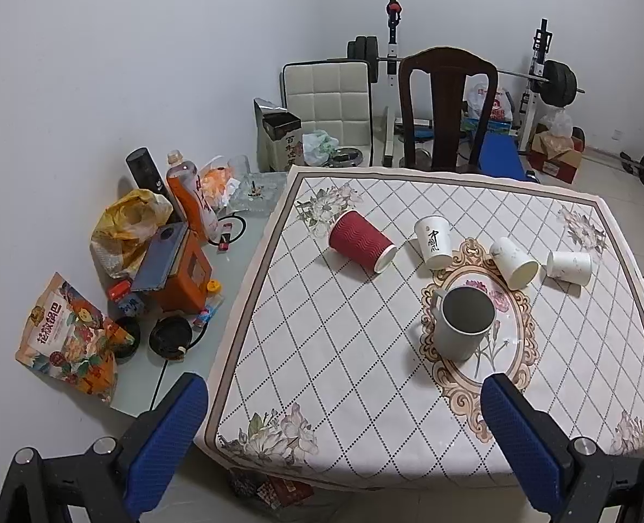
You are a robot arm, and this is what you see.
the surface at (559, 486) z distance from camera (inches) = 2.1
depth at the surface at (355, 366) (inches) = 19.9
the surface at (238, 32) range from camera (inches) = 36.6
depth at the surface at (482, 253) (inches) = 24.6
